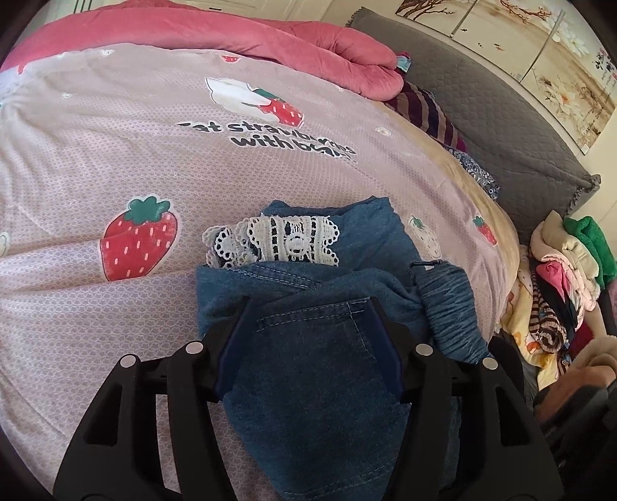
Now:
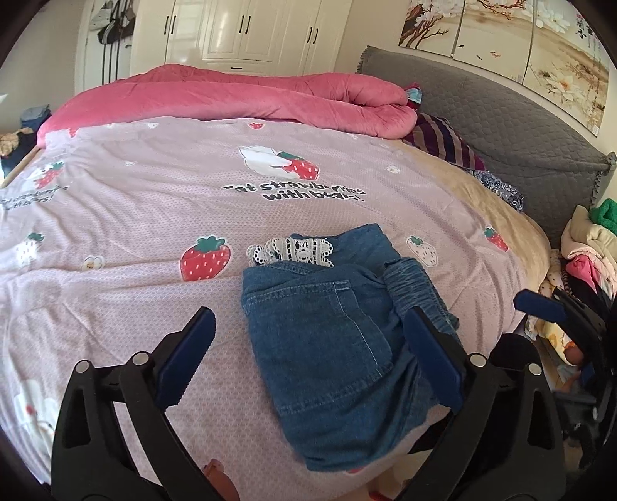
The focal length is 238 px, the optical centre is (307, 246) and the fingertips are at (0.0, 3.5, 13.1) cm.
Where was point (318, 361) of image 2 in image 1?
[338, 431]
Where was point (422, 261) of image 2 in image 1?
[428, 251]
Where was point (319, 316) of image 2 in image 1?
[333, 357]
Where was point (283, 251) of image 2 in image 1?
[265, 242]
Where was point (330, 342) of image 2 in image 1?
[355, 403]
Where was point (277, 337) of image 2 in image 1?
[270, 398]
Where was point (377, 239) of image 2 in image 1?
[391, 222]
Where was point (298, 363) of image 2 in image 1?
[308, 436]
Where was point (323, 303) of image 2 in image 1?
[335, 335]
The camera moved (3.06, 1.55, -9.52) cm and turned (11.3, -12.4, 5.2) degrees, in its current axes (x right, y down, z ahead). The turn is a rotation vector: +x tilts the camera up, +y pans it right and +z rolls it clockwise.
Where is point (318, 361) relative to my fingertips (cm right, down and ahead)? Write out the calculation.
Match in image 1: (338, 431)
Lens distortion: too large to triangulate
Depth ~ 14.8 cm
Right of the camera ~ 0.7 cm
Down from the camera ~ 7.8 cm
From the fingertips = (right, down, depth) - fingertips = (0.7, 7.8, 14.8) - (0.0, 3.5, 13.1) = (0.7, 4.3, 1.7) cm
Between the fingers? no
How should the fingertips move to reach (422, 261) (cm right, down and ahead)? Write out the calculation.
Match in image 1: (428, 251)
Lens distortion: small
Without the rotation = (428, 251) rotated by (-11.3, 12.4, -5.2) degrees = (508, 288)
Shift in x = 508 - 422 = 86 px
Pixels from centre = 508 - 307 = 201 px
Depth = (focal length * move right - pixels from centre * move ahead) / shift = (238 * 3.06 - 201 * (-9.52)) / 86 = (728.28 - (-1913.52)) / 86 = 2641.8 / 86 = 30.7 cm
Right of the camera ~ 16.2 cm
Down from the camera ~ 2.2 cm
From the fingertips = (right, down, depth) - fingertips = (16.2, 2.2, 30.7) - (0.0, 3.5, 13.1) = (16.2, -1.3, 17.6) cm
Between the fingers? no
